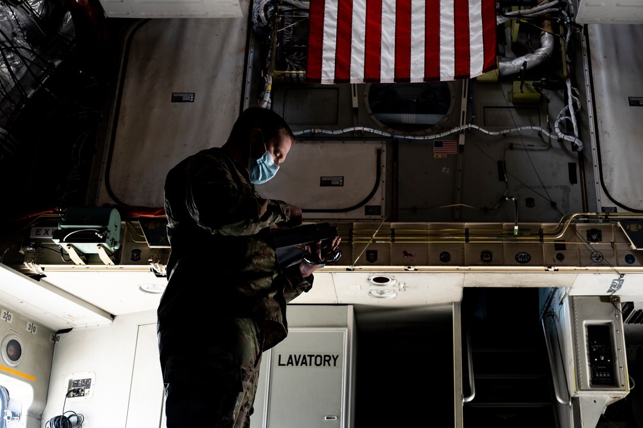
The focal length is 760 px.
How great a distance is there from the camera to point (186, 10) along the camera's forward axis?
742 cm

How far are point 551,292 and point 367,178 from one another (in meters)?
2.08

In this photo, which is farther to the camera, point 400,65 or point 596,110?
point 596,110

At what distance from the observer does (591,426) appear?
6.28 metres

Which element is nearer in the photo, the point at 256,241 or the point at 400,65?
the point at 256,241

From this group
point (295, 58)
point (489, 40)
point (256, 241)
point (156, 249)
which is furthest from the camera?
point (295, 58)

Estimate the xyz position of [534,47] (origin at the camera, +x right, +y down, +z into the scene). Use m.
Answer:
(2.12, -1.65, 7.40)

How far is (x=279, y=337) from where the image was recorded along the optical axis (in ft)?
10.1

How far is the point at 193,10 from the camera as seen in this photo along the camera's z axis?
7.42m

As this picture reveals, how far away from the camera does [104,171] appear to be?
7043 millimetres

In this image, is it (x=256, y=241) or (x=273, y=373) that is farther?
(x=273, y=373)

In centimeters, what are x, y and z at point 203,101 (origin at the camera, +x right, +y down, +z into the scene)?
(-105, -103, 731)

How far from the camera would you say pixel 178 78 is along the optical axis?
24.5 ft

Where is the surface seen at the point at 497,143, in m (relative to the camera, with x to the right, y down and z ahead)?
(1.65, -0.66, 6.96)

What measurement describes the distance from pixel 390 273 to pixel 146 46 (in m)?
3.35

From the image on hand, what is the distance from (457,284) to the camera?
649 centimetres

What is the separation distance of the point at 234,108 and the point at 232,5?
38.1 inches

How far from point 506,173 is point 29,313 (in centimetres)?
461

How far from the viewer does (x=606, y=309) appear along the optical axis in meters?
6.44

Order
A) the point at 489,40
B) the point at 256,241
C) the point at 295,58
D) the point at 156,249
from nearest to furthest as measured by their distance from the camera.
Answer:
the point at 256,241 → the point at 489,40 → the point at 156,249 → the point at 295,58

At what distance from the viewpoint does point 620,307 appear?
6.61m

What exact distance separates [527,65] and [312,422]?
3861 mm

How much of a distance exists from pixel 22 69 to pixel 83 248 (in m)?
2.03
